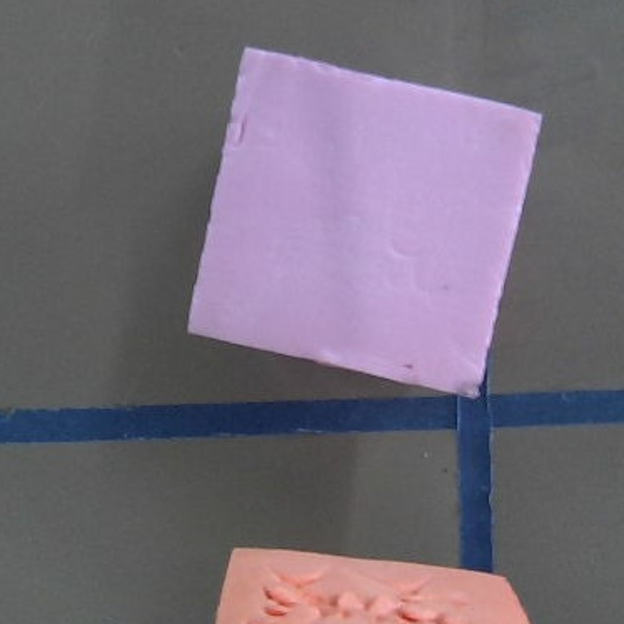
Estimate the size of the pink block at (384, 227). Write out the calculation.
True size ≈ 6.1 cm
Opposite edges: (216, 190), (509, 255)
Size in the image = √((509 − 216)² + (255 − 190)²) = 300 px
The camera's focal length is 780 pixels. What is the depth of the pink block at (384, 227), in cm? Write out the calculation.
Distance from the camera = focal length × true size / size in the image = 780 × 6.1 / 300 = 15.9 cm
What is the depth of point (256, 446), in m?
0.222
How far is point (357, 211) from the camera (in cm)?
15.8
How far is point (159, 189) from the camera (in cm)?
21.6
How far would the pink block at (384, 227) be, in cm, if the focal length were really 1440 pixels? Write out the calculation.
Distance from the camera = focal length × true size / size in the image = 1440 × 6.1 / 300 = 29.3 cm
